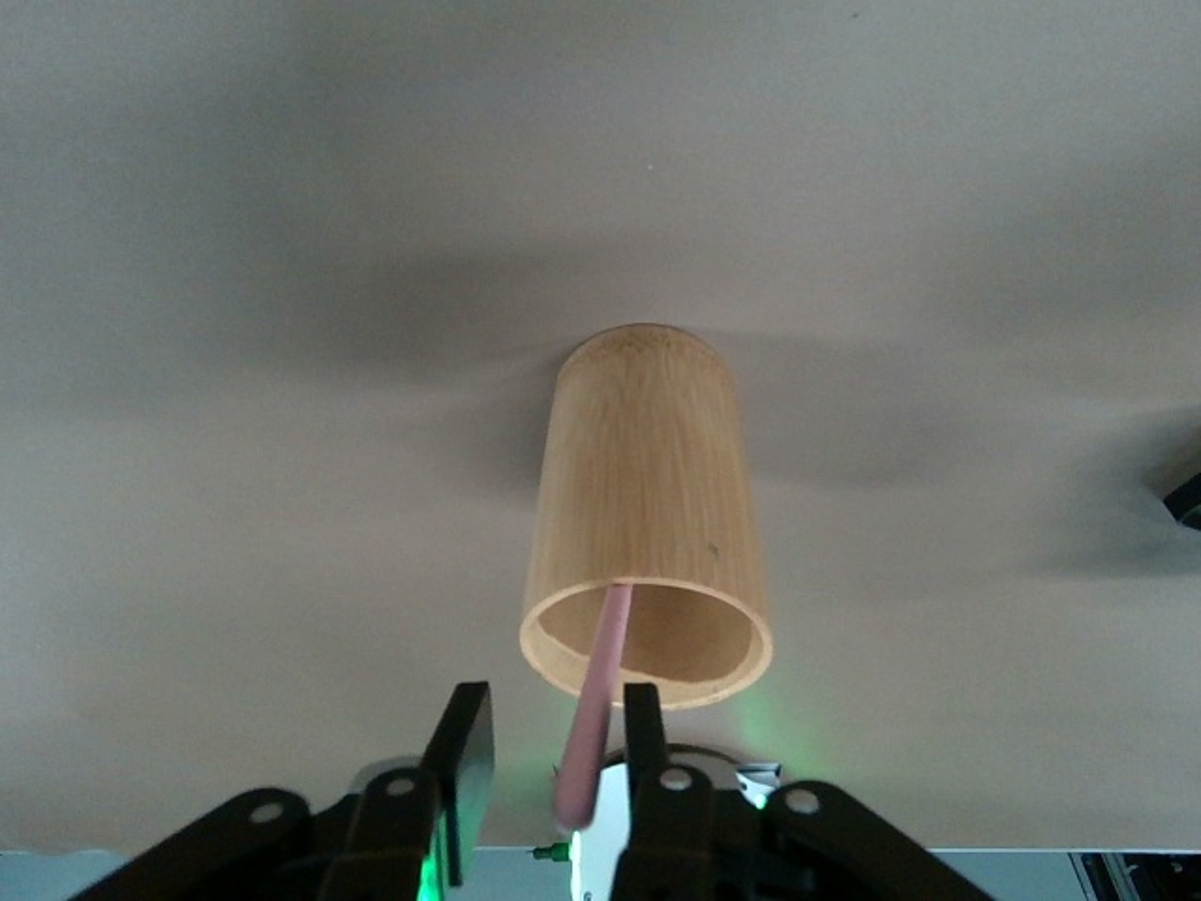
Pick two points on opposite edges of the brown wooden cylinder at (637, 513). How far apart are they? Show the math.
True span: about 7.6 cm
Endpoints: (536, 501), (756, 528)
Apparent span = sqrt((756 - 536)^2 + (528 - 501)^2) = 222 px
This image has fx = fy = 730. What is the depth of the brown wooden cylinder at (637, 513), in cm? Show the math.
Depth = focal length * true span / apparent span = 730 * 7.6 / 222 = 25.0 cm
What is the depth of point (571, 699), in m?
0.52
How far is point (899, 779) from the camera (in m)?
0.59
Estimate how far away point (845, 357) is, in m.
0.30
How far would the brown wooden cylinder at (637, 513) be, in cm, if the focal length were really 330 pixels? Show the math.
Depth = focal length * true span / apparent span = 330 * 7.6 / 222 = 11.3 cm
